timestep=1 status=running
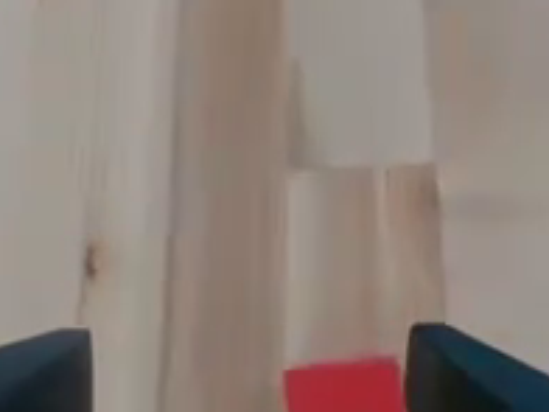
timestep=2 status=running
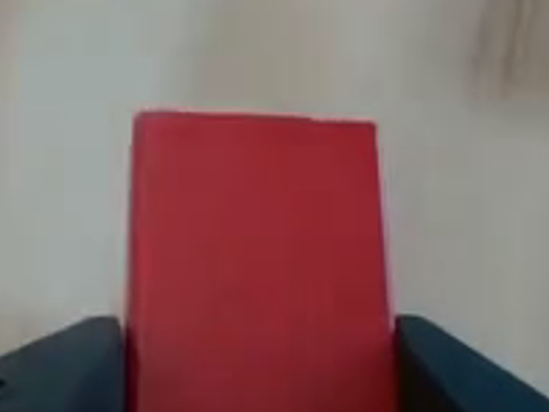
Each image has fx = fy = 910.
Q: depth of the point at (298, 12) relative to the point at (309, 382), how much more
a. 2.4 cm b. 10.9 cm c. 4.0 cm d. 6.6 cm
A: b
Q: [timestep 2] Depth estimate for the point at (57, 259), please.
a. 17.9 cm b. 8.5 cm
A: a
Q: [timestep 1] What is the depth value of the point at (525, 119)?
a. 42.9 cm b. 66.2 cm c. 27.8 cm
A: c
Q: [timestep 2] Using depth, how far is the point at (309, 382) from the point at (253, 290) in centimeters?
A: 1.2 cm.
